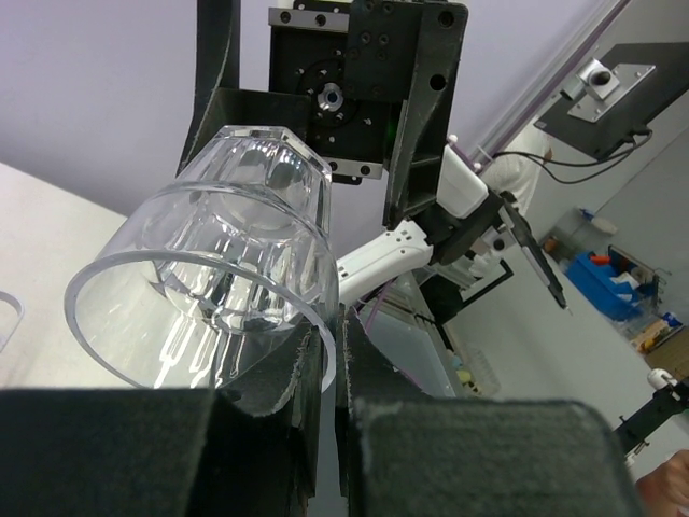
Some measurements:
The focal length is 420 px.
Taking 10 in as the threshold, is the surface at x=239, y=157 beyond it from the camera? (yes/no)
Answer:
No
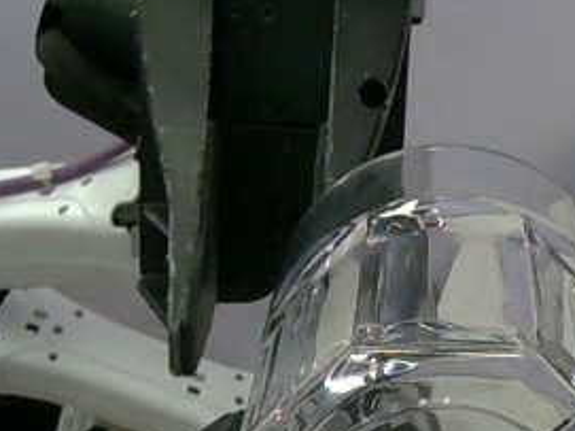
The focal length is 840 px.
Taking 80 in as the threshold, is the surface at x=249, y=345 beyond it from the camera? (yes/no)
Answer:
No
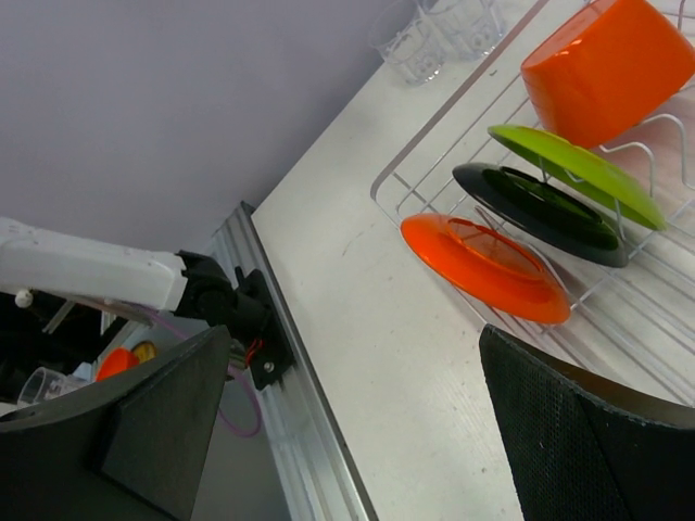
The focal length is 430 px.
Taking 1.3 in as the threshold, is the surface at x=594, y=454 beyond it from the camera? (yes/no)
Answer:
Yes
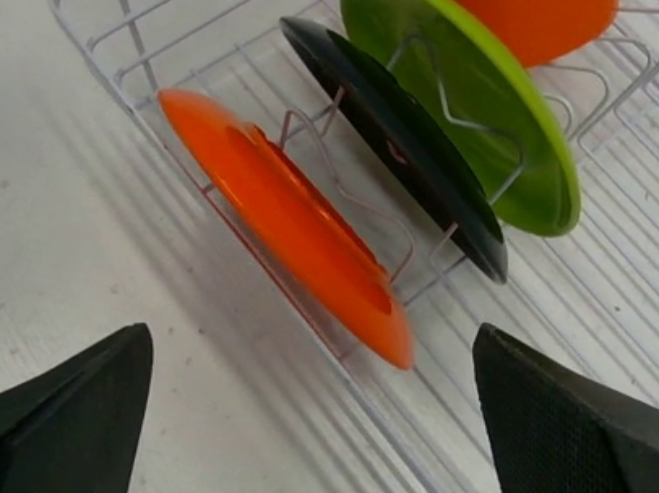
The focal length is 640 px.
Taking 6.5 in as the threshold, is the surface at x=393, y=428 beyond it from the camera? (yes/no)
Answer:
Yes
